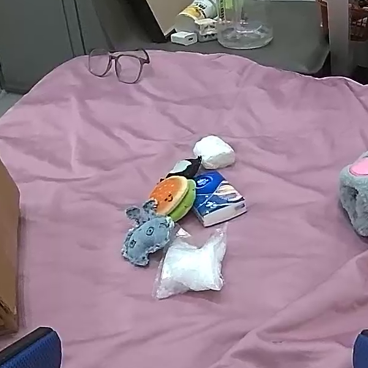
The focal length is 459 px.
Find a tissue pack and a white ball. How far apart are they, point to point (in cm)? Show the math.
Tissue pack: pixel (220, 205), depth ~ 49.7 cm
White ball: pixel (214, 151), depth ~ 56.8 cm
Gap in the image plane ~ 6.9 cm
Depth gap = 56.8 - 49.7 = 7.1 cm
Total distance = sqrt(gap in the image plane**2 + depth gap**2) = sqrt(6.9**2 + 7.1**2) = 9.9 cm
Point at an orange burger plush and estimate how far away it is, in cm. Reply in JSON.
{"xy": [172, 195], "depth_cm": 49.1}
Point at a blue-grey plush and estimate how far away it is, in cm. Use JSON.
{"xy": [148, 236], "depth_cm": 46.8}
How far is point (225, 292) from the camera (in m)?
0.434
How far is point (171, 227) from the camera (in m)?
0.470
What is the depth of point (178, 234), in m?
0.489
